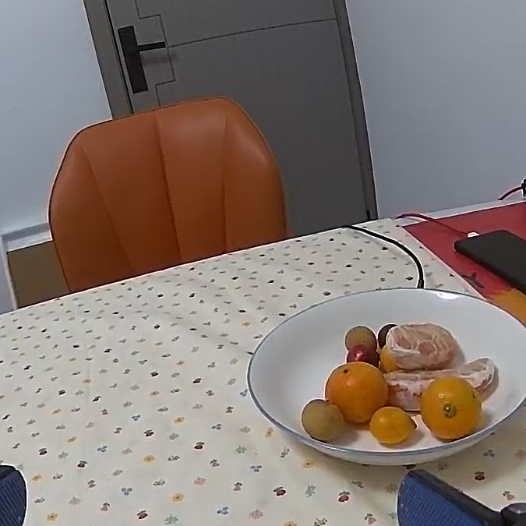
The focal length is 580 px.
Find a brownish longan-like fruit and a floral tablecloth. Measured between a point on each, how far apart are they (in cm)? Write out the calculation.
Brownish longan-like fruit: pixel (322, 419), depth ≈ 36.7 cm
Floral tablecloth: pixel (154, 427), depth ≈ 45.0 cm
Difference across the image ≈ 11.7 cm
Depth difference = 45.0 − 36.7 = 8.3 cm
Straight-line distance = √(difference across the image² + depth difference²) = √(11.7² + 8.3²) = 14.3 cm
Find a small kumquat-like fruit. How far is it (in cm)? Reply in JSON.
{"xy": [393, 425], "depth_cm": 35.6}
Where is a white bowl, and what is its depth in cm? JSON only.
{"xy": [497, 326], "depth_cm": 40.7}
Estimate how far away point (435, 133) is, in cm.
149.9
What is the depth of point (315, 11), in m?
1.839
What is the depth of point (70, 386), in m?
0.537
